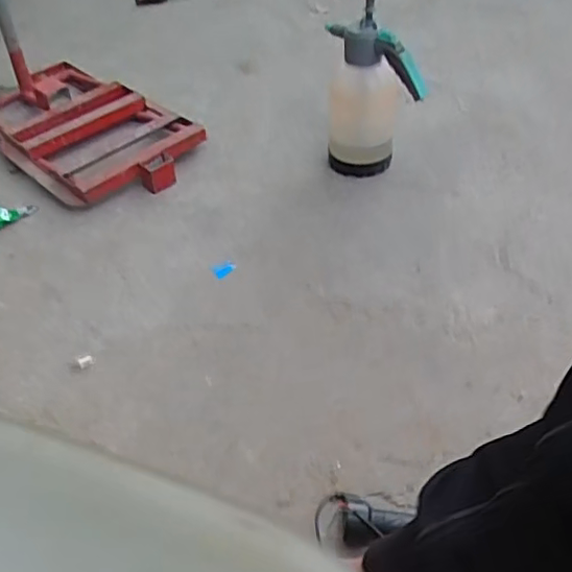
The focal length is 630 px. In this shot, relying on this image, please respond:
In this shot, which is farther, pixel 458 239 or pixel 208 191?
pixel 208 191

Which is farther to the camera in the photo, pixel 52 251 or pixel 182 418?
pixel 52 251

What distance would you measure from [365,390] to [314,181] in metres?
0.557

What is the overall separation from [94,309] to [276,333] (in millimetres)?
295

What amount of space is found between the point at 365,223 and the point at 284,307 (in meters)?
0.274

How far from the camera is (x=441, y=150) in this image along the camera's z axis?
1292mm

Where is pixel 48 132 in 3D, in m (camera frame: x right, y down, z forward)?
(-0.506, -0.328, 1.335)

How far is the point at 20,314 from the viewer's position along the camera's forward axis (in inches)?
39.79

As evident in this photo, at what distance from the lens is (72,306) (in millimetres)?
1008

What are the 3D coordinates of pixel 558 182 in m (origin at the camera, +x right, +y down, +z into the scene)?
(0.533, -0.203, 1.246)

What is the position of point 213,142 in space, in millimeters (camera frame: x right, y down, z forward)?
(-155, -306, 1344)

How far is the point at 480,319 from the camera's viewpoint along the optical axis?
3.230 feet

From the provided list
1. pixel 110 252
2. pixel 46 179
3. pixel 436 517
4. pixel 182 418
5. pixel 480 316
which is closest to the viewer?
pixel 436 517

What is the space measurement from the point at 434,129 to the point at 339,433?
793 millimetres

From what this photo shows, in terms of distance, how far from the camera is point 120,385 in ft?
2.892

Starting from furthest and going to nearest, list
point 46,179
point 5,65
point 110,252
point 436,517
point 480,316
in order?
point 5,65 → point 46,179 → point 110,252 → point 480,316 → point 436,517

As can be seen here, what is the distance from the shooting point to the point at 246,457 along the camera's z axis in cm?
79.9

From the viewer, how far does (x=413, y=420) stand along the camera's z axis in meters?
0.857

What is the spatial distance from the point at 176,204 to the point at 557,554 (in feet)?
3.183

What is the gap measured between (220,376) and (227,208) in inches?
17.86

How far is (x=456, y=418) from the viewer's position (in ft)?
2.857

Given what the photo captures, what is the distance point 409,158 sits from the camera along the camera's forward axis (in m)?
1.278

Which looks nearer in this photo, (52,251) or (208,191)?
(52,251)
